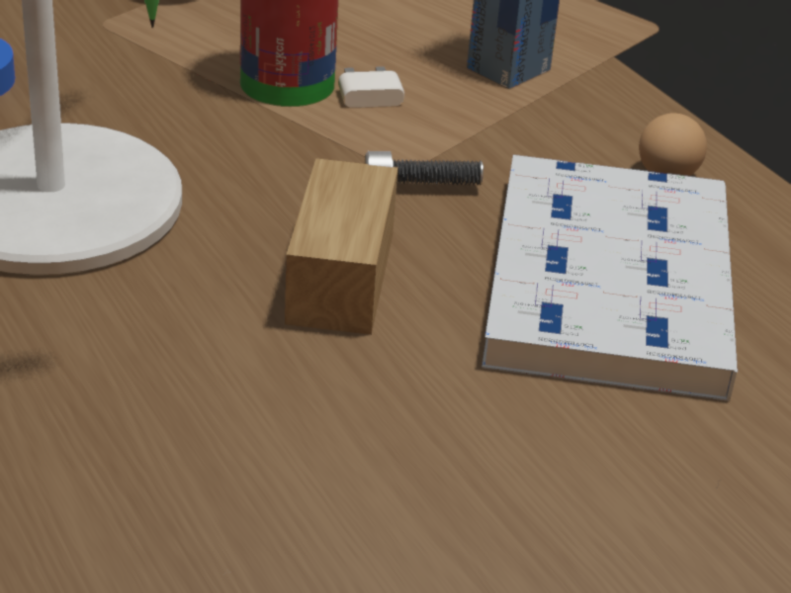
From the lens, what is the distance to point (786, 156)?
7.731 ft

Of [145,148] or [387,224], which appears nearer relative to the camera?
[387,224]

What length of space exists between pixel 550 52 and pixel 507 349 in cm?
34.9

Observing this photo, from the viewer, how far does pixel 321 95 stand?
1061 millimetres

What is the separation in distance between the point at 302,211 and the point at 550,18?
0.312 m

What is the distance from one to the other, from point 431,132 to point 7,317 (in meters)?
0.325

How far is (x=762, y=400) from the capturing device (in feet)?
2.717

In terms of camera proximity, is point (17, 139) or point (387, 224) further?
point (17, 139)

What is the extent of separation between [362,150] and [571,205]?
0.154m

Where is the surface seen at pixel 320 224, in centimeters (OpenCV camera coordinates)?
(-4.1, -3.9, 85.5)

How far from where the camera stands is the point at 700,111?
2457mm

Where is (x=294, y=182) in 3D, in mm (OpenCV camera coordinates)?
(-63, -71, 977)

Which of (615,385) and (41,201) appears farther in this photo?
(41,201)

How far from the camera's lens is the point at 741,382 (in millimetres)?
839

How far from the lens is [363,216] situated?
86.4 cm

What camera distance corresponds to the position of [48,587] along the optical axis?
69.0 cm

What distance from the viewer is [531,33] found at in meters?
1.081
